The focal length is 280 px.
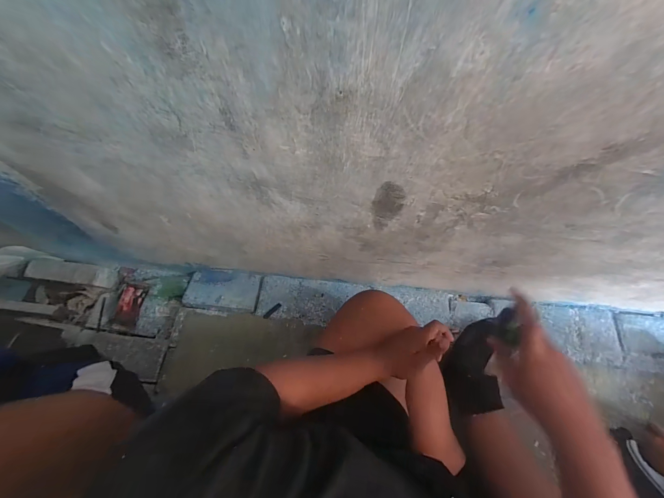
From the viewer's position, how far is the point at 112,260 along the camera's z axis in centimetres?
88.4

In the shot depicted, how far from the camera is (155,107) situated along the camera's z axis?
348 millimetres

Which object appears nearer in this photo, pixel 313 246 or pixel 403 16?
pixel 403 16

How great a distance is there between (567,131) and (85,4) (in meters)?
0.491

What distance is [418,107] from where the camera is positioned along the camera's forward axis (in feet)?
1.004

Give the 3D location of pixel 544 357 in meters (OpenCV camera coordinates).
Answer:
(0.260, 0.134, 0.348)

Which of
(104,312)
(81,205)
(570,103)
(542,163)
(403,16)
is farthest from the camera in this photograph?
(104,312)

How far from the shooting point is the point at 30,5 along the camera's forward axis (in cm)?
26.5

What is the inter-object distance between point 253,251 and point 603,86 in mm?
646

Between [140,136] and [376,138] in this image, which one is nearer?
[376,138]

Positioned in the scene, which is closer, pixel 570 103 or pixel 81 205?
pixel 570 103

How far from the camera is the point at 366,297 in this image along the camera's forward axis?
2.116 feet

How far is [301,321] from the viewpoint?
775 millimetres

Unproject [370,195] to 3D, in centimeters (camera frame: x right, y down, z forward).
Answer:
(6.1, -8.6, 45.5)

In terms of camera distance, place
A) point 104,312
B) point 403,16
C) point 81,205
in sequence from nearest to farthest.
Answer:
point 403,16, point 81,205, point 104,312

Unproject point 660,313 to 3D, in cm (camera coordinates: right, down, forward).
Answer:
(86.1, 16.8, 74.3)

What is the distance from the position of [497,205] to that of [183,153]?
47.8 cm

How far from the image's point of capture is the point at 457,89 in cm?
28.4

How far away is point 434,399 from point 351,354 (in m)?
0.209

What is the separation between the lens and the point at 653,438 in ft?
2.004

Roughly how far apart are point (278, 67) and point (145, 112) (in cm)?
19.2

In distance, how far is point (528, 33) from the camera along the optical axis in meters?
0.234

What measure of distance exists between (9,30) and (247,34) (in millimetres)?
251
